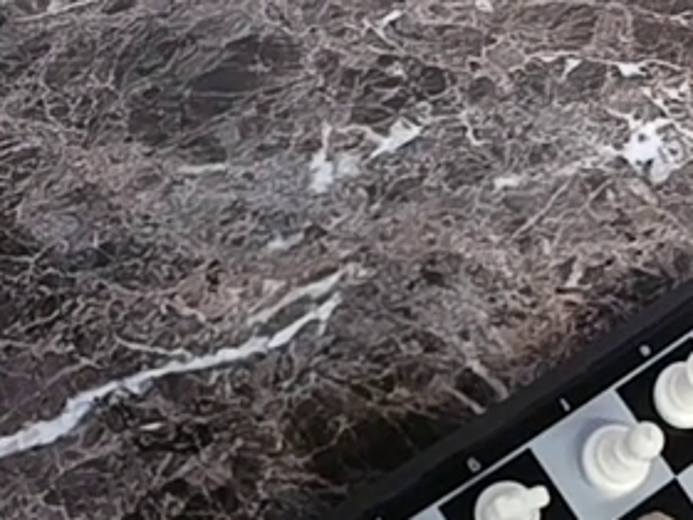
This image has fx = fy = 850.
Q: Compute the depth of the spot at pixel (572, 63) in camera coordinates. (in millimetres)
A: Somewhere near 310 millimetres.
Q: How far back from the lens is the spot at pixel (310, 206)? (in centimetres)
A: About 28.6 centimetres.
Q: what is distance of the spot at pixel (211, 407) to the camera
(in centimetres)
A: The camera is 25.8 centimetres from the spot at pixel (211, 407).
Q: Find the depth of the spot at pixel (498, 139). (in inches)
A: About 11.6 inches.
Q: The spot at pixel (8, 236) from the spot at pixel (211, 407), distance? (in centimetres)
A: Around 10.0 centimetres, point to point.
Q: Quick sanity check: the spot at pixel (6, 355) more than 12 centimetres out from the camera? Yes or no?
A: yes
